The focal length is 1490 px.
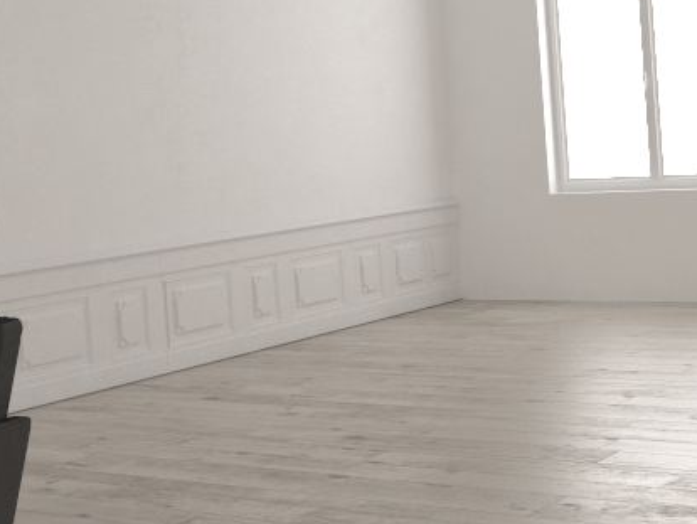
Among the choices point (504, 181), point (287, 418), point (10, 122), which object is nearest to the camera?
point (287, 418)

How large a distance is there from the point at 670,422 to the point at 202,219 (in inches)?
154

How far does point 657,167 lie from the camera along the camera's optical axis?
11.0 metres

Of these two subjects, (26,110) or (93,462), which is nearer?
(93,462)

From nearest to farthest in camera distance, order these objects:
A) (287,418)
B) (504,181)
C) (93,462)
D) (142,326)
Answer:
(93,462) < (287,418) < (142,326) < (504,181)

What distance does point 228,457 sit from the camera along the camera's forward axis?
6960 mm

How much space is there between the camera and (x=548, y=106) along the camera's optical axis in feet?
37.5

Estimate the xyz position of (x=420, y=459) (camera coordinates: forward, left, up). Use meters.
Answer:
(6.57, -0.32, -0.85)

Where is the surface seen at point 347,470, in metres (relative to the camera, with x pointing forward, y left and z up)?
(6.48, 0.00, -0.88)

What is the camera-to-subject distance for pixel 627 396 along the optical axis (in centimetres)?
752

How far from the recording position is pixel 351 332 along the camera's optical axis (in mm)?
10661

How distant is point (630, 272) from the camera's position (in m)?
11.1

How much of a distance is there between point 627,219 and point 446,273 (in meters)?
1.61

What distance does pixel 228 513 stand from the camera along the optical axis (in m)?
5.96

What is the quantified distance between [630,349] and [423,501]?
3.41 metres

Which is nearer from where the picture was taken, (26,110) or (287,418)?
(287,418)

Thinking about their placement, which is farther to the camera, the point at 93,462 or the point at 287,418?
the point at 287,418

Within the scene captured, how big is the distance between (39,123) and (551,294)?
4.49m

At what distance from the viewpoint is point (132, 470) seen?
22.5 feet

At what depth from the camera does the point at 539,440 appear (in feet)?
22.0

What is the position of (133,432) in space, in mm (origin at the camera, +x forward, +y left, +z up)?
(7749, 1065, -843)

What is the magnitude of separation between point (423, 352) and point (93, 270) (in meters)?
2.09

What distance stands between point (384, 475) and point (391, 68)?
218 inches
